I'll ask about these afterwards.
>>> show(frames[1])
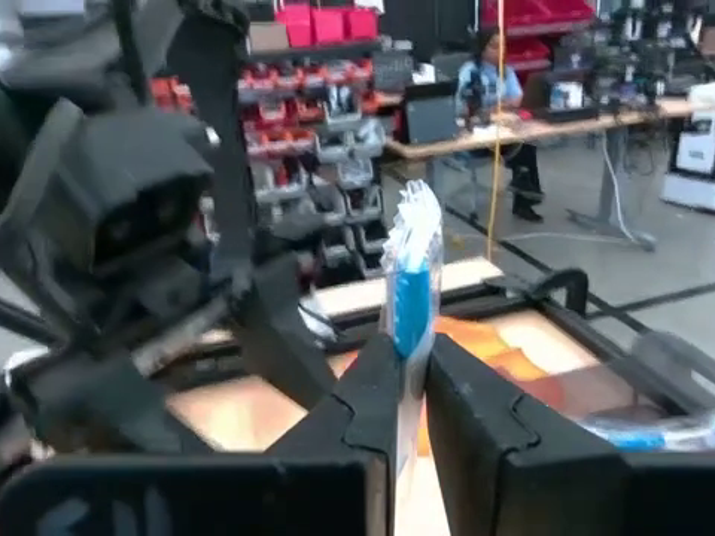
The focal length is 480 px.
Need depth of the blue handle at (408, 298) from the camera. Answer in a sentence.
The blue handle at (408, 298) appears at a camera distance of 9.6 cm.
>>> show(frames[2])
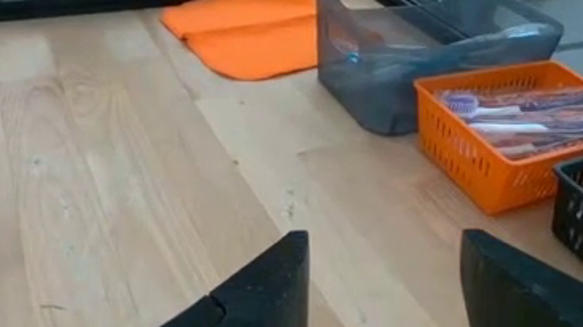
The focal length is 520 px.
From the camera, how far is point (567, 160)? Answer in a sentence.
Seen from the camera, point (567, 160) lies at a depth of 32.2 cm.
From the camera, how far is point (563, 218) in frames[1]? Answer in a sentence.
Measured from the camera, point (563, 218) in frames[1] is 326.0 cm away.
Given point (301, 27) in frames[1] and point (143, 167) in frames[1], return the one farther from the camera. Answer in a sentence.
Between point (301, 27) in frames[1] and point (143, 167) in frames[1], the object deeper in the scene is point (301, 27) in frames[1].
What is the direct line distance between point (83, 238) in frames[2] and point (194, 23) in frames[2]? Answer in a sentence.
The vector from point (83, 238) in frames[2] to point (194, 23) in frames[2] has a length of 31.2 cm.
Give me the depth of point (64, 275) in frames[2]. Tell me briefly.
Point (64, 275) in frames[2] is at a depth of 29.8 cm.
